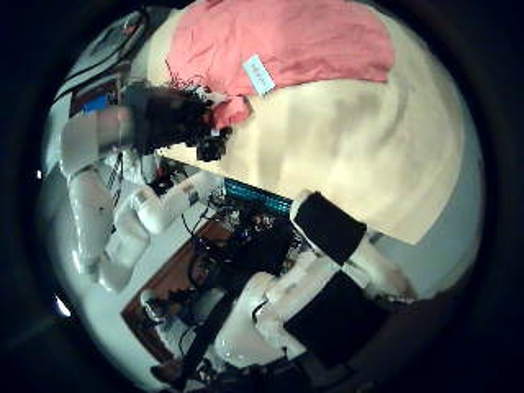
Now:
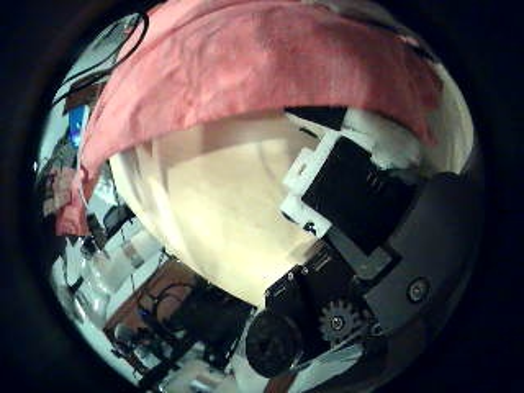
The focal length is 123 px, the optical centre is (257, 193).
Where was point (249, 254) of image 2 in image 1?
[319, 128]
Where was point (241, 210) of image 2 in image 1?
[318, 102]
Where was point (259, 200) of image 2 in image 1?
[325, 97]
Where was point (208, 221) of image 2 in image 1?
[298, 114]
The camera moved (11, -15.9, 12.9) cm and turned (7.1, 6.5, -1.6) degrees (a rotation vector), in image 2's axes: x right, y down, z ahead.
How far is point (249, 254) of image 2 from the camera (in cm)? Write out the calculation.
Same point in image 1: (319, 128)
Lens distortion: too large to triangulate
Estimated depth ≈ 11.4 cm
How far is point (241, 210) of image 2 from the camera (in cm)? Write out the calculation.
Same point in image 1: (318, 102)
Lens distortion: too large to triangulate
Estimated depth ≈ 9.2 cm
